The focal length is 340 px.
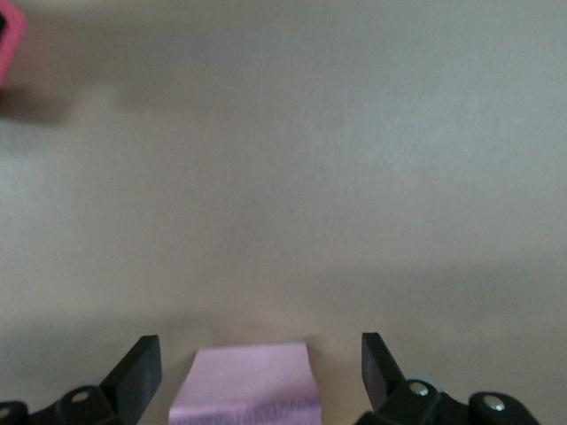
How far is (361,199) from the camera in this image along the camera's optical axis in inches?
7.99

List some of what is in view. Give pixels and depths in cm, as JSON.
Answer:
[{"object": "pink block", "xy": [249, 382], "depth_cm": 15.9}]

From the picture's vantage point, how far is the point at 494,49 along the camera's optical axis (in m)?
0.212

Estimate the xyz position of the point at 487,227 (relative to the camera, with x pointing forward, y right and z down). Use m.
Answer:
(0.207, 0.123, 0.009)

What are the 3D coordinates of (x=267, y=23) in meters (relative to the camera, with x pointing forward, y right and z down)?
(0.205, -0.011, -0.115)

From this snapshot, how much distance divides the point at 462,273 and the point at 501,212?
1.78 inches

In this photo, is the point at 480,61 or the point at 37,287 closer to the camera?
the point at 37,287

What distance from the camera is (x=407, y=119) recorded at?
0.207 meters

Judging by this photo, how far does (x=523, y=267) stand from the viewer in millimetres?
207

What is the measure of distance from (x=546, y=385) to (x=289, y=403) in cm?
16.8

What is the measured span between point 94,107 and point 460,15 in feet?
0.751

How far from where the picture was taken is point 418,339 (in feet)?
0.659

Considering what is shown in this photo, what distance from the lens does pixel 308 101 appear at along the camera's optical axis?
20.4 cm

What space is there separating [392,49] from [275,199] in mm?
117

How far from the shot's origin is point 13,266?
191 mm

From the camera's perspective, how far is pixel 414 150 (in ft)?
0.677
